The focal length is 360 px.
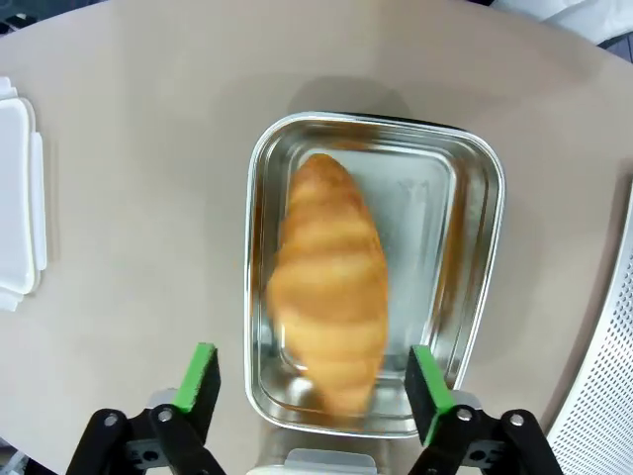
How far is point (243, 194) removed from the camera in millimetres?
229

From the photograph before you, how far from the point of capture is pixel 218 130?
218 millimetres

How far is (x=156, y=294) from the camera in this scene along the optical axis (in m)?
0.259

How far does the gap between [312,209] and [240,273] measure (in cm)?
10.2

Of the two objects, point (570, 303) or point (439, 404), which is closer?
point (439, 404)

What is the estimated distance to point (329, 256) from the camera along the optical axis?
0.157m

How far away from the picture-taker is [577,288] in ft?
0.727

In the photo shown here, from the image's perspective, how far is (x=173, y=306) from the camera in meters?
0.260

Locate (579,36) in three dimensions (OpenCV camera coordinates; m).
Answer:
(0.182, -0.144, 0.170)

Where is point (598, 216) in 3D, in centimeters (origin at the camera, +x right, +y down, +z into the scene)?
(20.6, -2.0, 20.4)

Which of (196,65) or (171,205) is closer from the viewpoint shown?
(196,65)

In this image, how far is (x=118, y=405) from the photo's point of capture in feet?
1.006

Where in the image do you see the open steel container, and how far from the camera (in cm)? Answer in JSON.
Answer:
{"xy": [465, 248], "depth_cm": 19.7}

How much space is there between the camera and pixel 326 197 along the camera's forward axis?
0.544 feet

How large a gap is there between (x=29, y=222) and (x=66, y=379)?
7.10 inches

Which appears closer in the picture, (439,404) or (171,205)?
(439,404)

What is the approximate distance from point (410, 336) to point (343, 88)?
172 millimetres

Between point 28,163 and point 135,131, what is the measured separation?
12.6cm
